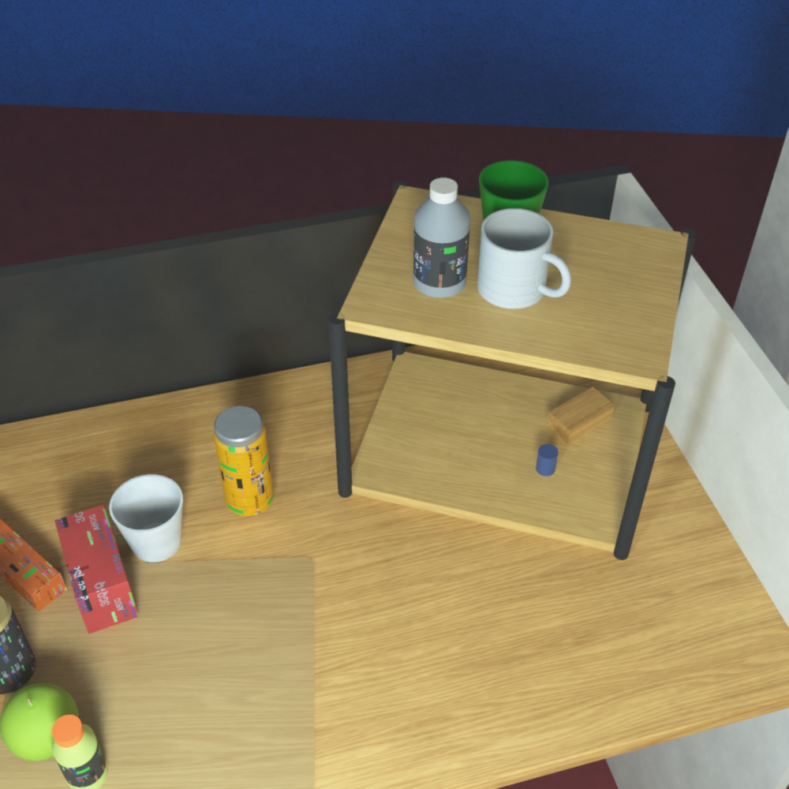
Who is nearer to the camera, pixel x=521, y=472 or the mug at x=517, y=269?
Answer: the mug at x=517, y=269
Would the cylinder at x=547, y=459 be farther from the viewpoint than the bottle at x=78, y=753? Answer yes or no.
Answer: yes
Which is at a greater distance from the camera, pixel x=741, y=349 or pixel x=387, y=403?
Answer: It would be pixel x=387, y=403.
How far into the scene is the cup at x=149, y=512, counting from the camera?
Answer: It's 1.4 m away.
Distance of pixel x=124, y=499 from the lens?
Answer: Somewhere near 1.4 m.
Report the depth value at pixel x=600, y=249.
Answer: 1.3 m or so.
